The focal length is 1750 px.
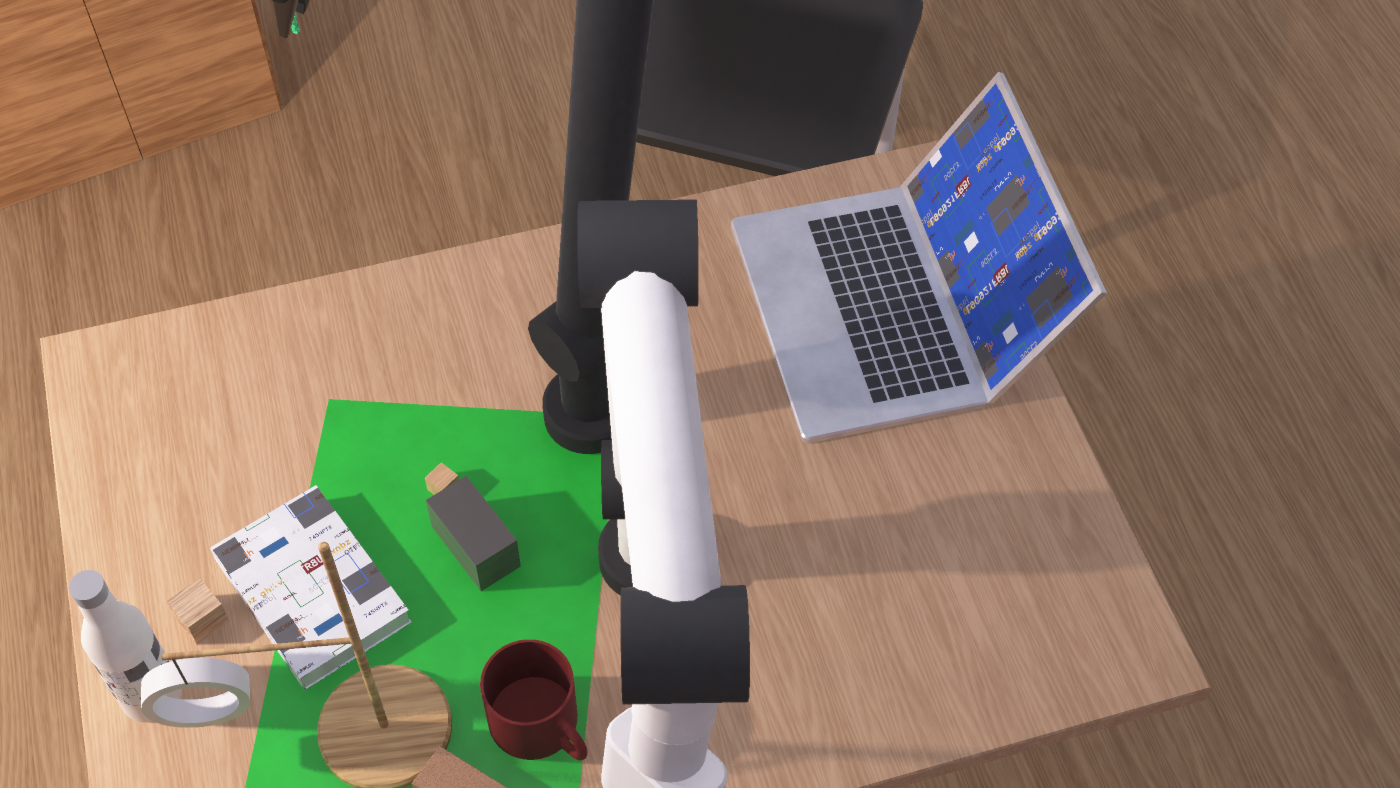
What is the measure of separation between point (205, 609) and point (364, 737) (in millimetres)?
210

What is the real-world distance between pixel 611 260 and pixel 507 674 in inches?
25.40

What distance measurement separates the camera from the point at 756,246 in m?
2.036

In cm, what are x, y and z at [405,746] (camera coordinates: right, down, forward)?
(-28.4, 33.9, 168.4)

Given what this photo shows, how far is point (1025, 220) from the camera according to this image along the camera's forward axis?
1899mm

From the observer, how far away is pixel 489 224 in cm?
300.6

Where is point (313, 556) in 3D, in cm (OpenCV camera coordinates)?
(-39.4, 16.6, 178.2)

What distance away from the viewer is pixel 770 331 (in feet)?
6.456

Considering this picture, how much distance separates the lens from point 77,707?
2.501 meters

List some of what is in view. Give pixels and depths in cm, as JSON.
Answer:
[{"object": "book", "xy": [301, 586], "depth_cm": 176.2}, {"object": "cube", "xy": [198, 611], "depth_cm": 173.4}]

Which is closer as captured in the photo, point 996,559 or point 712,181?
point 996,559

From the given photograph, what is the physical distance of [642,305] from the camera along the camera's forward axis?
1192mm

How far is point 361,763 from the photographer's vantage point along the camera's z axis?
167.3cm

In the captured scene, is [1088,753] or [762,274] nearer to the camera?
[762,274]

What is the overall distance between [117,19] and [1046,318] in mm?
1710

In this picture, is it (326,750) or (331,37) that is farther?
(331,37)

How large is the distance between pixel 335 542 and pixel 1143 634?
829 mm

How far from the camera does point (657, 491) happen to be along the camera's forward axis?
115.6 centimetres
